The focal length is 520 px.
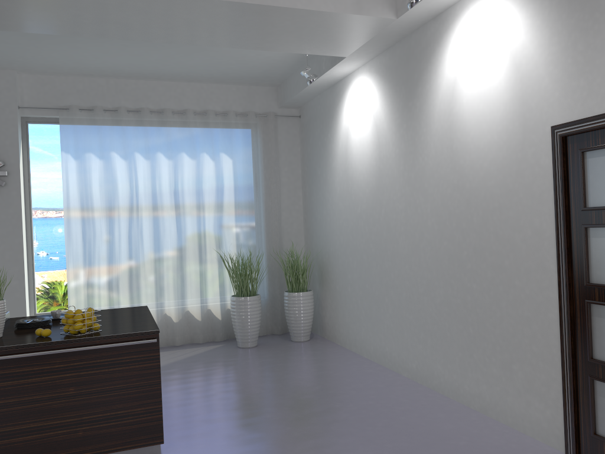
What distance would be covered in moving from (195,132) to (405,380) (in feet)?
13.6

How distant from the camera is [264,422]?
159 inches

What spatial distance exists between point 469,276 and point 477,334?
443 millimetres

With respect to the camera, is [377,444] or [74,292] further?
[74,292]

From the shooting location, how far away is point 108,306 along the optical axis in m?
6.56

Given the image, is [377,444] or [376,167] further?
[376,167]

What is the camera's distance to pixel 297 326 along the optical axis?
677 cm

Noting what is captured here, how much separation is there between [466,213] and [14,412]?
3.41 m

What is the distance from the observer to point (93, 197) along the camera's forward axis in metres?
6.58

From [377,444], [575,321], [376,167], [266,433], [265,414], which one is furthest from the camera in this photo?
[376,167]

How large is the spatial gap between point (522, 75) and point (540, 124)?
1.23 feet

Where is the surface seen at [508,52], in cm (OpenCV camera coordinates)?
(142, -120, 361)

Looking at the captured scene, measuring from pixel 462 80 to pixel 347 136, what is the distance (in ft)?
6.95

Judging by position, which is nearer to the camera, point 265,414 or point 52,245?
point 265,414

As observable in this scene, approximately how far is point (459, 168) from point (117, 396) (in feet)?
9.87

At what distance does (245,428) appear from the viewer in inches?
155

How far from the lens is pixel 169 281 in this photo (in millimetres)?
6863

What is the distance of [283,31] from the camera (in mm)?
4542

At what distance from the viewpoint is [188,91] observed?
23.1ft

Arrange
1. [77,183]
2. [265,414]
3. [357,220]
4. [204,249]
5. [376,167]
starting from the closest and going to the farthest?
1. [265,414]
2. [376,167]
3. [357,220]
4. [77,183]
5. [204,249]

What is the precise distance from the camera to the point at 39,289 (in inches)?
256

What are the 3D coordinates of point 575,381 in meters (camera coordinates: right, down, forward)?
(1.68, 0.95, 3.23)

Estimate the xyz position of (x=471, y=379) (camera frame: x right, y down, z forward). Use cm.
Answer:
(134, 120, 415)
